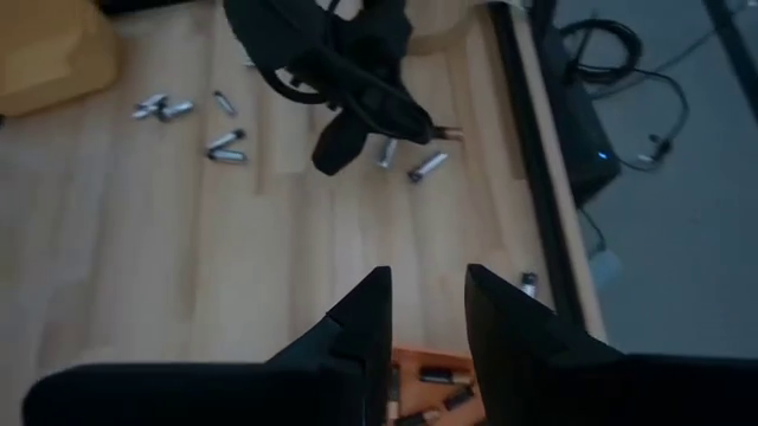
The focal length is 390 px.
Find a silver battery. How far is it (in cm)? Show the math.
Location: (432, 163)
Endpoints: (410, 179), (446, 154)
Apparent size = √((446 − 410)² + (179 − 154)²) = 44 px
Actual size ≈ 5.1 cm
Distance = focal length × actual size ÷ apparent size = 390 × 5.1 ÷ 44 = 45.2 cm
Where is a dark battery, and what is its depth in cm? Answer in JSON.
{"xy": [462, 395], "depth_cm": 36.3}
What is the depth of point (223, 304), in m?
0.426
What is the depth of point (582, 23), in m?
1.421
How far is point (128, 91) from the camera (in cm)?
53.7
